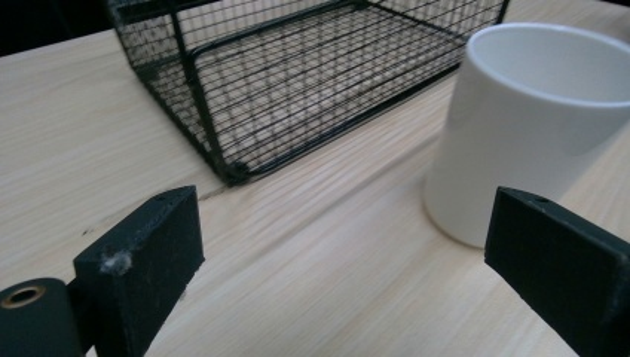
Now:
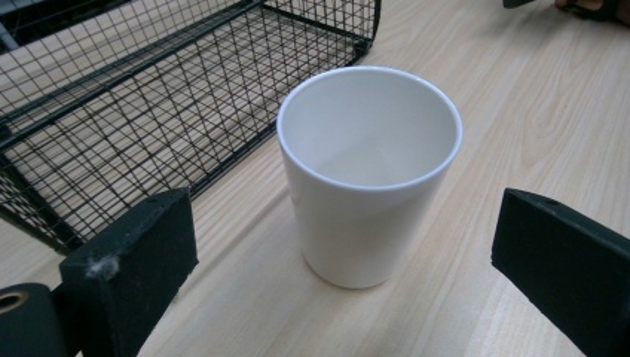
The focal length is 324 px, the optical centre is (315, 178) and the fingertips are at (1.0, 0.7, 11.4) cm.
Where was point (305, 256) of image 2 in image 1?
[428, 209]
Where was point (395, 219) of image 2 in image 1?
[569, 156]
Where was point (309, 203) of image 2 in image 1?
[474, 123]
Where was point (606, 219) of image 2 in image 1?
out of view
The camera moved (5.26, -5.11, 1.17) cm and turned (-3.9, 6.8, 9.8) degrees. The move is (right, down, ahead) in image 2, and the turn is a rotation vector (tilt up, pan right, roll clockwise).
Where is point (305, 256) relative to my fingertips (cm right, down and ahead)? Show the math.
Same point in image 1: (428, 209)
Lens distortion: small
Without the rotation = (428, 209) rotated by (3.9, -6.8, -9.8) degrees = (388, 171)
Disparity in y = 171 − 256 = -85 px
Pixels from centre = 171 − 178 = -7 px
Depth = (focal length × move down − pixels from centre × move ahead) / disparity = (324 × (-5.11) − (-7) × 1.17) / (-85) = (-1655.64 − (-8.19)) / (-85) = -1647.45 / (-85) = 19.4 cm
Right of the camera = (x − centre x) × depth / focal length = (305 − 315) × 19.4 / 324 = -0.6 cm
Down from the camera = (y − centre y) × depth / focal length = (256 − 178) × 19.4 / 324 = 4.7 cm
From the fingertips = (right, down, depth) − fingertips = (-0.6, 4.7, 19.4) − (1.0, 0.7, 11.4) = (-1.6, 4.0, 8.0) cm
Between the fingers? no
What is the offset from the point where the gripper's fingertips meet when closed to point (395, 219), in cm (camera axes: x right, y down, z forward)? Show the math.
Same point in image 1: (569, 156)
Lens distortion: small
Without the rotation = (569, 156) rotated by (3.9, -6.8, -9.8) degrees = (506, 99)
Disparity in y = 99 − 219 = -120 px
Pixels from centre = 99 − 178 = -79 px
Depth = (focal length × move down − pixels from centre × move ahead) / disparity = (324 × (-5.11) − (-79) × 1.17) / (-120) = (-1655.64 − (-92.43)) / (-120) = -1563.21 / (-120) = 13.0 cm
Right of the camera = (x − centre x) × depth / focal length = (395 − 315) × 13.0 / 324 = 3.2 cm
Down from the camera = (y − centre y) × depth / focal length = (219 − 178) × 13.0 / 324 = 1.6 cm
From the fingertips = (right, down, depth) − fingertips = (3.2, 1.6, 13.0) − (1.0, 0.7, 11.4) = (2.2, 0.9, 1.6) cm
Between the fingers? maybe
